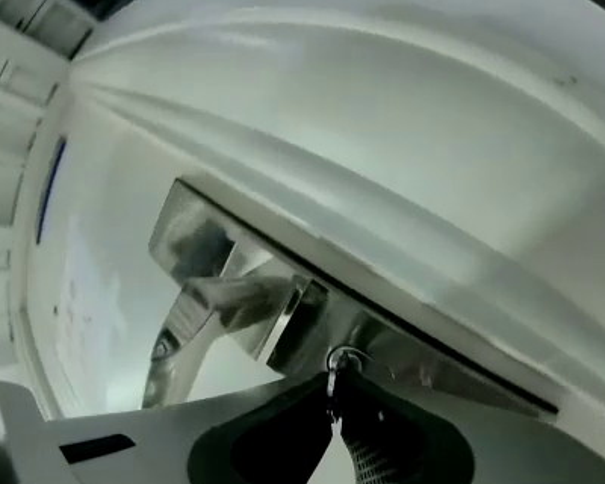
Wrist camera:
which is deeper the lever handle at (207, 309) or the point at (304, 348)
The point at (304, 348).
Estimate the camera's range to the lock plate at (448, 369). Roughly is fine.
10 cm.
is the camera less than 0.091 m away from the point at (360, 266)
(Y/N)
N.
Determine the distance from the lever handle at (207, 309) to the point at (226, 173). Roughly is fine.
8 cm.
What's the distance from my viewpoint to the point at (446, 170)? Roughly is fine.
8 cm.
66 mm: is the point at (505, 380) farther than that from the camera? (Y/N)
Y.
